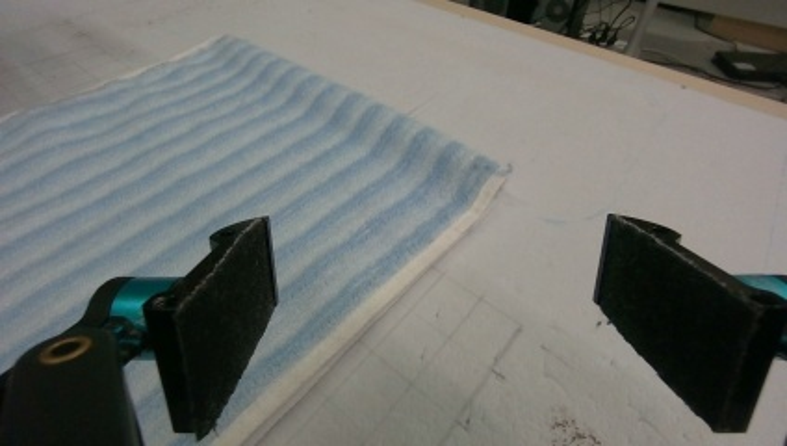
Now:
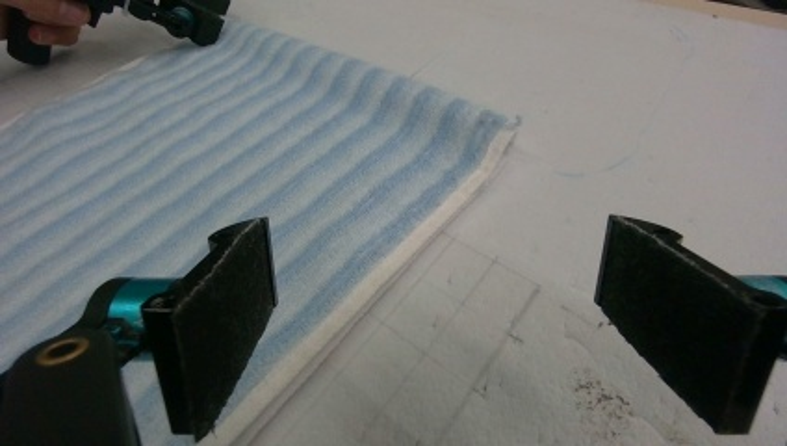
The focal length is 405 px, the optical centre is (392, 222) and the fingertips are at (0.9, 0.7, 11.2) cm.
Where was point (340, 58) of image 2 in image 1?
[343, 90]
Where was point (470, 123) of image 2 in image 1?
[464, 166]
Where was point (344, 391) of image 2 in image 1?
[332, 417]
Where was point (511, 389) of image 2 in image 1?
[492, 423]
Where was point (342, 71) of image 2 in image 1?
[344, 103]
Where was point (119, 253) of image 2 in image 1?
[111, 264]
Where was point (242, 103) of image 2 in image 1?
[244, 124]
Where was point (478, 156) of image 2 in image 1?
[470, 198]
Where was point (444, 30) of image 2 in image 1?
[442, 74]
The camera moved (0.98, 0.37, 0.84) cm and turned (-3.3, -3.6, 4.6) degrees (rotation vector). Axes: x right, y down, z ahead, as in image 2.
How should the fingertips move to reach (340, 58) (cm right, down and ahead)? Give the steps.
Same point in image 1: (343, 90)
Lens distortion: small
With the camera's turn undone = (343, 90) rotated by (3.3, 3.6, -4.6) degrees = (356, 68)
Disparity in x = 356 − 340 = 16 px
Pixels from centre = 356 − 392 = -36 px
Depth = (focal length × move right − pixels from centre × move ahead) ÷ disparity = (405 × 0.98 − (-36) × 0.84) ÷ 16 = (396.9 − (-30.24)) ÷ 16 = 427.14 ÷ 16 = 26.7 cm
Right of the camera = (x − centre x) × depth ÷ focal length = (340 − 392) × 26.7 ÷ 405 = -3.4 cm
Down from the camera = (y − centre y) × depth ÷ focal length = (58 − 222) × 26.7 ÷ 405 = -10.8 cm
From the fingertips = (right, down, depth) − fingertips = (-3.4, -10.8, 26.7) − (0.9, 0.7, 11.2) = (-4.3, -11.5, 15.5) cm
If I closed now, would that point be between the fingertips? no
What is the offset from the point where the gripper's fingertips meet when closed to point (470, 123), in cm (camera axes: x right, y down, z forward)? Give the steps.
Same point in image 1: (464, 166)
Lens distortion: small
With the camera's turn undone = (464, 166) rotated by (3.3, 3.6, -4.6) degrees = (486, 134)
Disparity in x = 486 − 470 = 16 px
Pixels from centre = 486 − 392 = 94 px
Depth = (focal length × move right − pixels from centre × move ahead) ÷ disparity = (405 × 0.98 − 94 × 0.84) ÷ 16 = (396.9 − 78.96) ÷ 16 = 317.94 ÷ 16 = 19.9 cm
Right of the camera = (x − centre x) × depth ÷ focal length = (470 − 392) × 19.9 ÷ 405 = 3.8 cm
Down from the camera = (y − centre y) × depth ÷ focal length = (123 − 222) × 19.9 ÷ 405 = -4.9 cm
From the fingertips = (right, down, depth) − fingertips = (3.8, -4.9, 19.9) − (0.9, 0.7, 11.2) = (2.9, -5.6, 8.7) cm
If I closed now, would that point be between the fingertips? no
